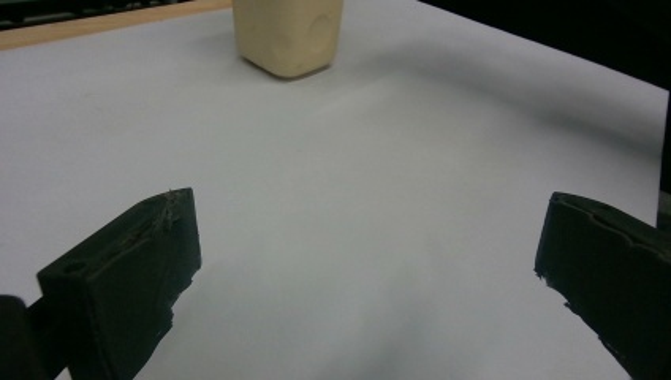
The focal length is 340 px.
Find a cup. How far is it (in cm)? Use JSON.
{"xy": [288, 35], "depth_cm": 29.3}
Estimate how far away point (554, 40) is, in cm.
53.6
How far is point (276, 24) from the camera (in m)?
0.288
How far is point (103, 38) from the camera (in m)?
0.343
